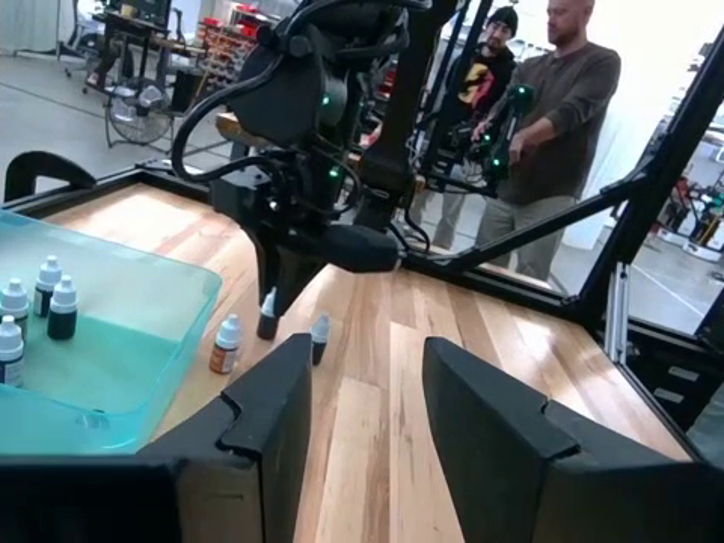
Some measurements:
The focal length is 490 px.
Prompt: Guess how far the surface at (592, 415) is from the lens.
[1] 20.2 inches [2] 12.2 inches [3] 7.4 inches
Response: 1

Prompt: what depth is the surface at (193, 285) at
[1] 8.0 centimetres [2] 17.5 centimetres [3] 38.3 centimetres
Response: 3

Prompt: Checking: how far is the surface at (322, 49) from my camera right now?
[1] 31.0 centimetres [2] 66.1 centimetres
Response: 1

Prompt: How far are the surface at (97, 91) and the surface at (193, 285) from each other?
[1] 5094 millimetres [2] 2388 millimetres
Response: 1

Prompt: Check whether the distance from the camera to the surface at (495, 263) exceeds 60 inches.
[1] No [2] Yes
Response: 1

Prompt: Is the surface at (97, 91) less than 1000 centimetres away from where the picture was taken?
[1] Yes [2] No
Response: 1

